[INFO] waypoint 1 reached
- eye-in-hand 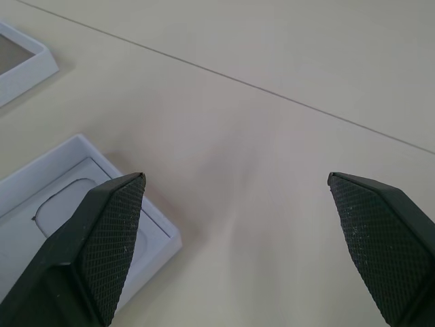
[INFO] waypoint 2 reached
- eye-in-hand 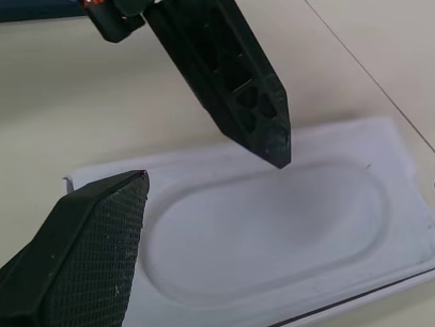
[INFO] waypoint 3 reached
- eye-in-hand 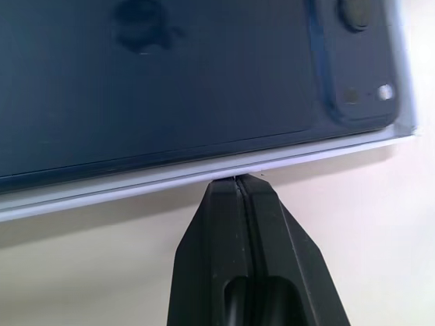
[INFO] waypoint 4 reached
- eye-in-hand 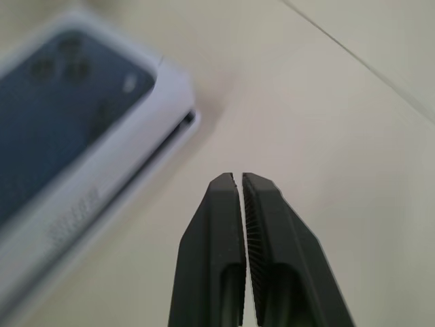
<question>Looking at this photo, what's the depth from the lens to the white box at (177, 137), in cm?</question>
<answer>Around 16 cm.</answer>
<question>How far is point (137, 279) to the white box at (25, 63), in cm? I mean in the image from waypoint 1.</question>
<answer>About 24 cm apart.</answer>
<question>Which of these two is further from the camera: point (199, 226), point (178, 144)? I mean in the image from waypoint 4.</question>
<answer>Point (178, 144) is the farther one.</answer>
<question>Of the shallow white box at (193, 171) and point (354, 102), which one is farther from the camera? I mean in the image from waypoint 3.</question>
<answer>Point (354, 102).</answer>
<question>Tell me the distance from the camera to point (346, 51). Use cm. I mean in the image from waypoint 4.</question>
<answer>22 cm from the camera.</answer>
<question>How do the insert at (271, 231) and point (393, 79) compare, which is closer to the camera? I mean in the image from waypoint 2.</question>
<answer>The insert at (271, 231) is nearer the lens.</answer>
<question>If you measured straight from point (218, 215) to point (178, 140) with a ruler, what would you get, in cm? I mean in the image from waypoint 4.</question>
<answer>The distance is about 10 cm.</answer>
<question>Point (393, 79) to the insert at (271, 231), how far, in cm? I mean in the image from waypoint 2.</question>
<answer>I'd say 17 cm.</answer>
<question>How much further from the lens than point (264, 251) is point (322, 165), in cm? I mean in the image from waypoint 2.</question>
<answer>Approximately 4 cm.</answer>
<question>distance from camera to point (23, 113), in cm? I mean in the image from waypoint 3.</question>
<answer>The depth is 8 cm.</answer>
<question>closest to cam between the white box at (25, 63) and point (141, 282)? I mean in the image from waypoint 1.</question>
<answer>Should be point (141, 282).</answer>
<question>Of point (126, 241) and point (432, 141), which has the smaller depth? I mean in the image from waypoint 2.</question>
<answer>Pretty sure it's point (126, 241).</answer>
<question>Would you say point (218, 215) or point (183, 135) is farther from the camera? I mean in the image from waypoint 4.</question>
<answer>The farther one is point (183, 135).</answer>
